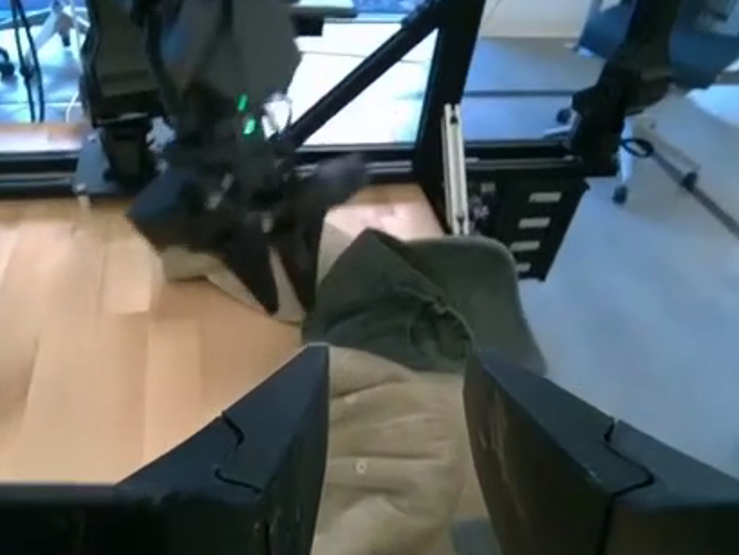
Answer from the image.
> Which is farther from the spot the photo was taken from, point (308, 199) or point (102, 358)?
Point (102, 358) sits farther back.
